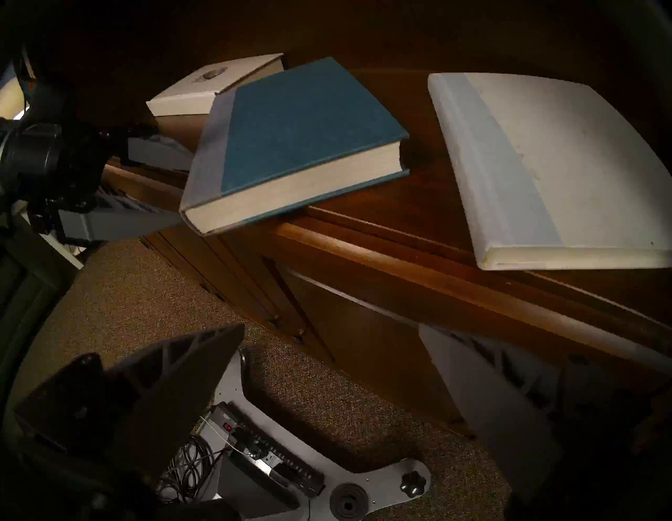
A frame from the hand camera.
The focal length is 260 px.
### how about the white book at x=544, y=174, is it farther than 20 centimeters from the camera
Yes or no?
No

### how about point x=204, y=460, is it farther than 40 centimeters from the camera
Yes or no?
Yes

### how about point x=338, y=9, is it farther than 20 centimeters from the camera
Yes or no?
Yes

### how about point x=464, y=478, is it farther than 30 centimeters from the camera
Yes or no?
Yes

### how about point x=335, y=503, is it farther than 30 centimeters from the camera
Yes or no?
Yes

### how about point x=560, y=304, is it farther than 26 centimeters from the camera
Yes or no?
No

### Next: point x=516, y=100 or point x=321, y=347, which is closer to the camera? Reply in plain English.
Going with point x=516, y=100.

